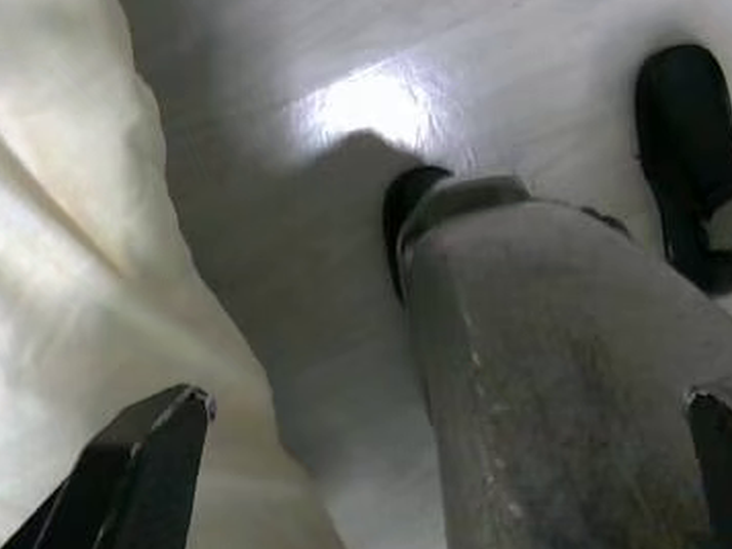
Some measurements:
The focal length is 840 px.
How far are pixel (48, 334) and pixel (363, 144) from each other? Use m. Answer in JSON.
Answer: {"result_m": 0.458}
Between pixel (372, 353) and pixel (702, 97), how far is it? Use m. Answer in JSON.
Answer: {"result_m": 0.313}
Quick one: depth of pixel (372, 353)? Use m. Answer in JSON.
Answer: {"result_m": 0.676}
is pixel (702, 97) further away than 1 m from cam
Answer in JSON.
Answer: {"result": false}
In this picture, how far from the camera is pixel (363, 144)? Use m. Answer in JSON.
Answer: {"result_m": 0.641}
